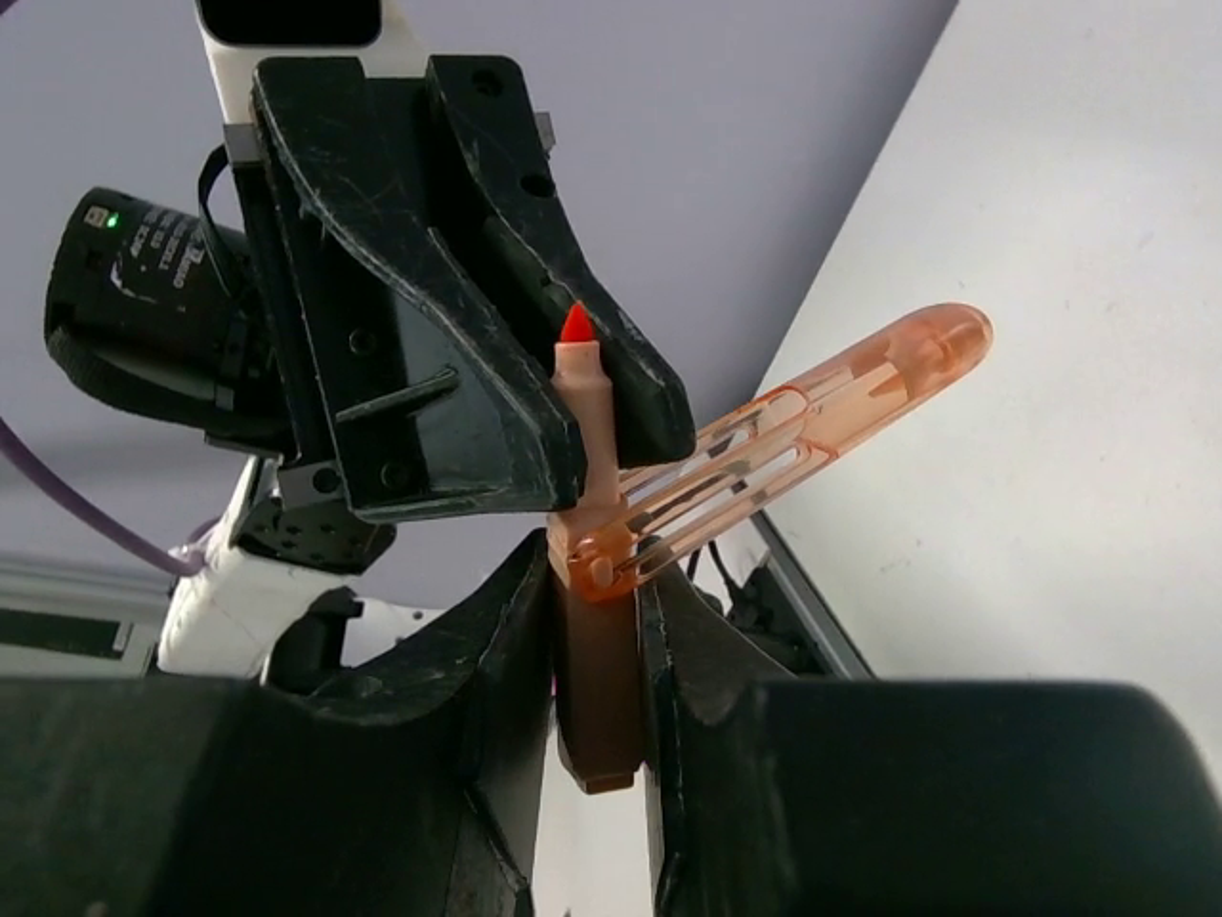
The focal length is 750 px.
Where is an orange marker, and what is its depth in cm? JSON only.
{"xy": [600, 721], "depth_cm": 11.5}
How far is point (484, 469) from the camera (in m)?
0.133
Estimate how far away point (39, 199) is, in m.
0.532
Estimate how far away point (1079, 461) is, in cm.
41.1
